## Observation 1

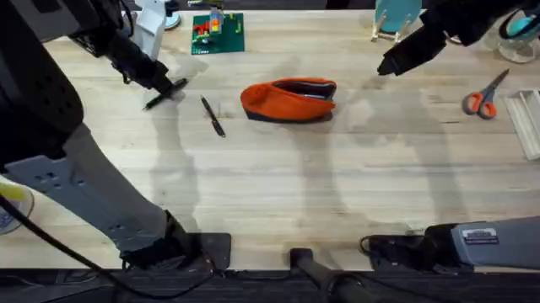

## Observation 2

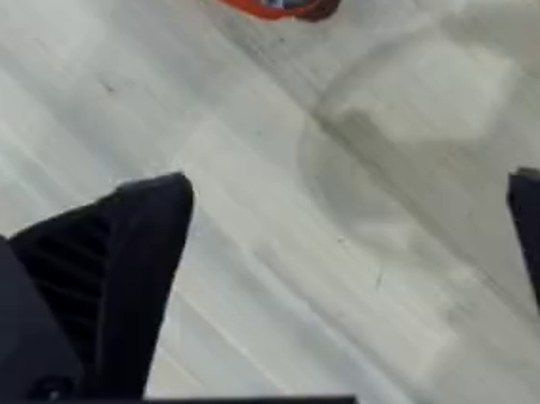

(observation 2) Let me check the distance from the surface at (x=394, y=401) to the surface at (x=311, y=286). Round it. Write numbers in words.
nine centimetres
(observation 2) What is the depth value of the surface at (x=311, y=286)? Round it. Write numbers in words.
forty-four centimetres
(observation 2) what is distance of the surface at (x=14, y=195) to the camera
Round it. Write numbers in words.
forty-seven centimetres
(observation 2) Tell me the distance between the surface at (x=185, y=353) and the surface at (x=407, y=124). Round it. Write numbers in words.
twenty-one centimetres
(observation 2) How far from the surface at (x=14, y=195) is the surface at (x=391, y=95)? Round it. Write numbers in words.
twenty-five centimetres
